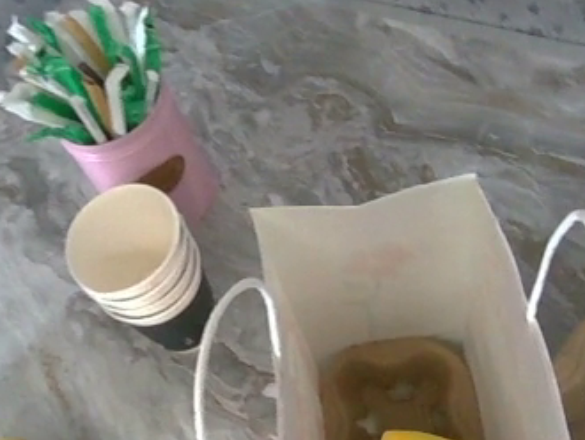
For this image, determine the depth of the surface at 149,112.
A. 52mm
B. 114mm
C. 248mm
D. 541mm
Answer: D.
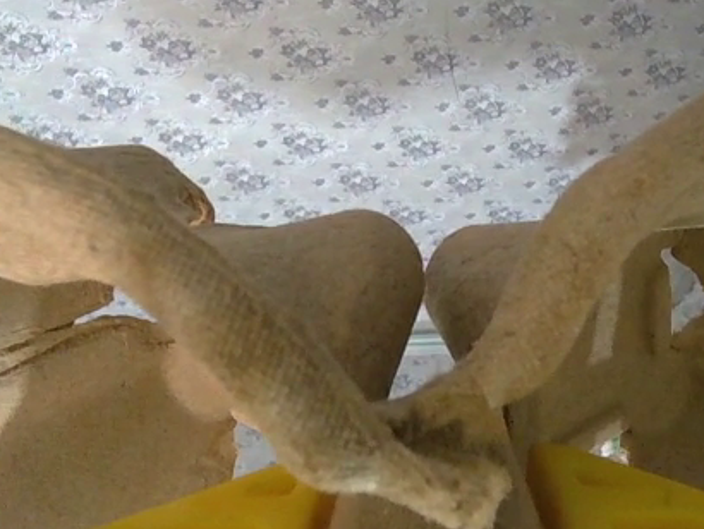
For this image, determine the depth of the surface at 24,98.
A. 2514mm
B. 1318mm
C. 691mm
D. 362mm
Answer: C.
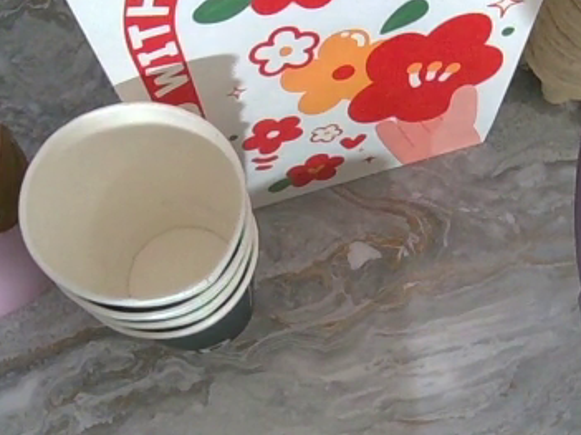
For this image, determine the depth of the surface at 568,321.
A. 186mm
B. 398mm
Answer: B.
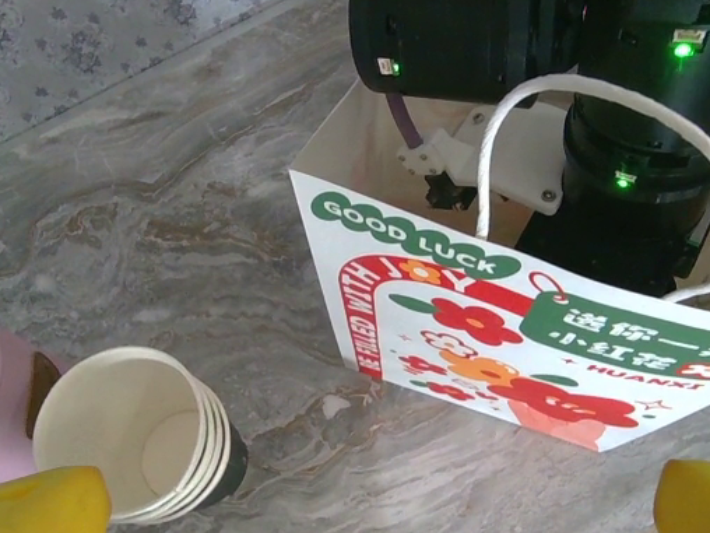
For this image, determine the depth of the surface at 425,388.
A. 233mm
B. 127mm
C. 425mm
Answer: C.
